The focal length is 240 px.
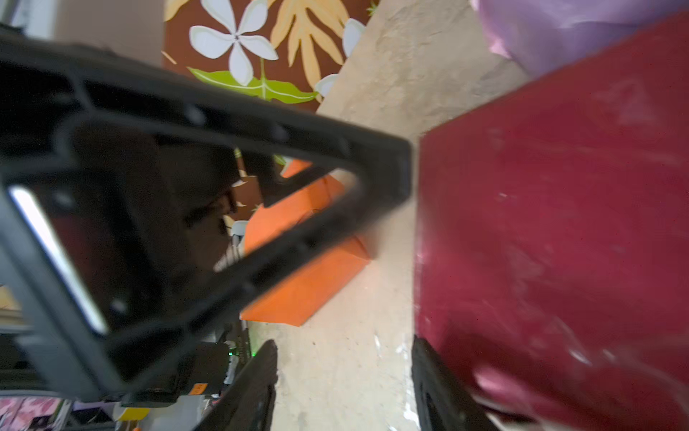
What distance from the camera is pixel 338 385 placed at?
0.227 m

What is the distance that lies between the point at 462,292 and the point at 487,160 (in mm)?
61

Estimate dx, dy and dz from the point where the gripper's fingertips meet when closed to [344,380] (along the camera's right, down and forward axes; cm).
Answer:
(0.1, 9.3, 13.0)

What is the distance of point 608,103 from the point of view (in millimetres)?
91

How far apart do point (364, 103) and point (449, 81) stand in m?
0.146

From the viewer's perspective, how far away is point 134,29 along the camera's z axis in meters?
0.089

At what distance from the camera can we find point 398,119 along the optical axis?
0.989ft

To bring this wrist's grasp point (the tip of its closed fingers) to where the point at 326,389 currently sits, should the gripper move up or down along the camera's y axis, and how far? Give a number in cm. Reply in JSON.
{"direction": "down", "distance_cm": 10.8}

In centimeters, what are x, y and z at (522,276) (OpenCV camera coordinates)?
(6.8, 2.2, 9.2)

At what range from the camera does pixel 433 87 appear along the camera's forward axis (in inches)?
10.90

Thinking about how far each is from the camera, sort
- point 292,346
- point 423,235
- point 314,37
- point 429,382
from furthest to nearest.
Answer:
point 314,37
point 292,346
point 423,235
point 429,382

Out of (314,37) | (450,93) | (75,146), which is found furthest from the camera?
(314,37)

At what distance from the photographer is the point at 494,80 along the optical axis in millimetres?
222

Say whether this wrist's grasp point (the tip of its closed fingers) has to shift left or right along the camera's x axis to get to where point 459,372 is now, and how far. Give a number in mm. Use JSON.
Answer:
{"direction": "right", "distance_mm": 45}

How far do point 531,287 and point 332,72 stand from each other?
576mm

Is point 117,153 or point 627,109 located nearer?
point 117,153

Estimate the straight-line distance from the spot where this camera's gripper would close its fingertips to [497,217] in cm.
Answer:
8.4

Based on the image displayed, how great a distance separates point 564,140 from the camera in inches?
3.85

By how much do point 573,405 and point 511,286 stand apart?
3.5 centimetres

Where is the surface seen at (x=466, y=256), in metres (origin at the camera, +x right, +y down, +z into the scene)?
(0.056, 0.018, 0.109)

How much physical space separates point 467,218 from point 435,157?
0.043m

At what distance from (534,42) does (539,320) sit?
15.2cm

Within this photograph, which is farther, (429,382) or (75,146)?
(429,382)

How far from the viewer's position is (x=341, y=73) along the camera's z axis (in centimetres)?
48.6

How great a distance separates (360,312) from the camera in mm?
239

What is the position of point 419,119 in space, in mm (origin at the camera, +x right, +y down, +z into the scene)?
(87, -100, 275)

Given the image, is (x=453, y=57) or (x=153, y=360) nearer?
(x=153, y=360)
